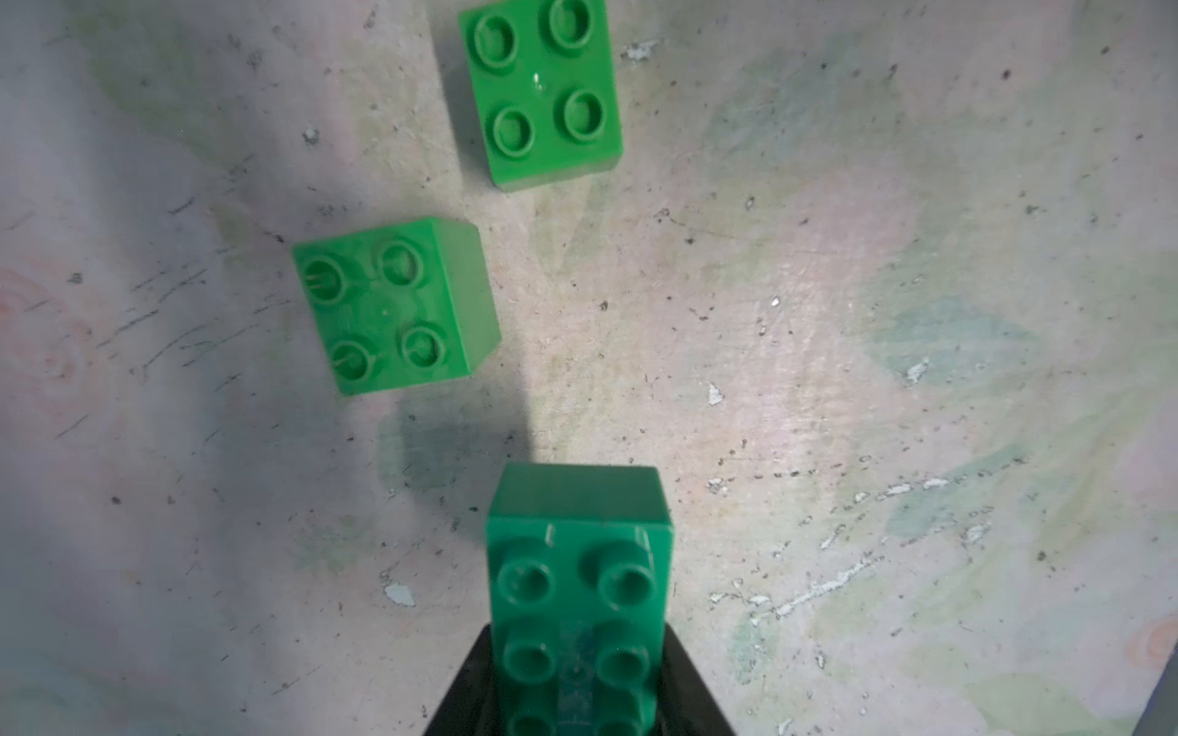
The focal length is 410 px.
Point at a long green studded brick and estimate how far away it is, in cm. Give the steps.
Pixel: (578, 522)
Endpoints: (490, 599), (666, 599)
Span in pixels = 666 − 490 = 176 px
Real span ≈ 3.1 cm
Depth = focal length × real span ÷ span in pixels = 410 × 3.1 ÷ 176 = 7.2 cm
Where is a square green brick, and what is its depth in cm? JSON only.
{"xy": [394, 284], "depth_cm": 8.2}
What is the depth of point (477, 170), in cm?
11.1
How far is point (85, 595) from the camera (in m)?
0.160
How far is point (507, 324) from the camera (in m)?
0.124
